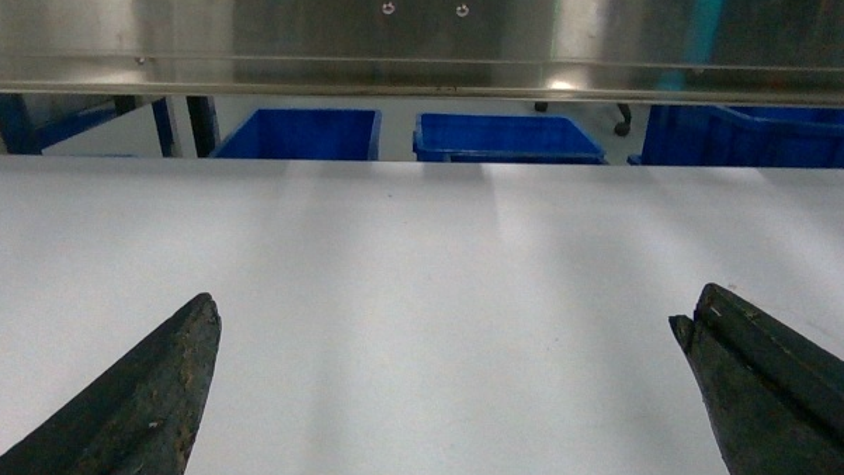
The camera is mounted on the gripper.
1. Robot, how far forward along the tool axis is the steel shelf rail at column 365, row 25 from your fingertips?
I'd say 36.7 cm.
2. Would the gripper have to move left or right to meet the steel shelf rail at column 365, row 25?
Should be left.
